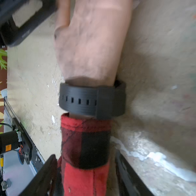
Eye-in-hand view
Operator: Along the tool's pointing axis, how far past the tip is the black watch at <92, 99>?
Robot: 16 millimetres
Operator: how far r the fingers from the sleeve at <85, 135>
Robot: 19 millimetres
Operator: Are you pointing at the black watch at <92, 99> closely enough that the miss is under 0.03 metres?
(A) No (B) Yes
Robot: A
